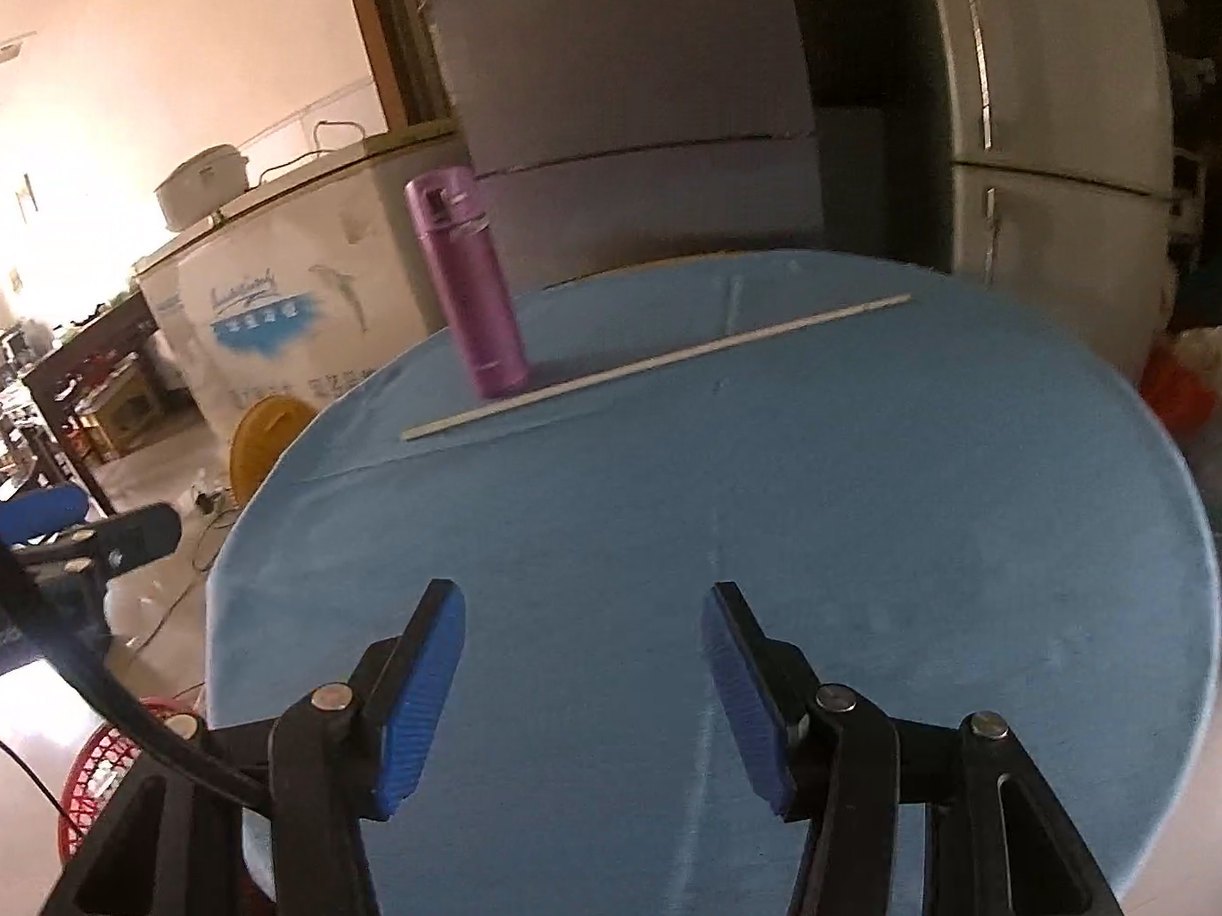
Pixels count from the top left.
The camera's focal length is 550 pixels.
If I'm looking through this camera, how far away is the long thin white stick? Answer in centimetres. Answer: 50.3 cm
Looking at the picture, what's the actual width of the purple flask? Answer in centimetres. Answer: 6.1 cm
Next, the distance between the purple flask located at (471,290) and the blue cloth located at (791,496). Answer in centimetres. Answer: 30.9 cm
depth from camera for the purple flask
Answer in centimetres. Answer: 45.5 cm
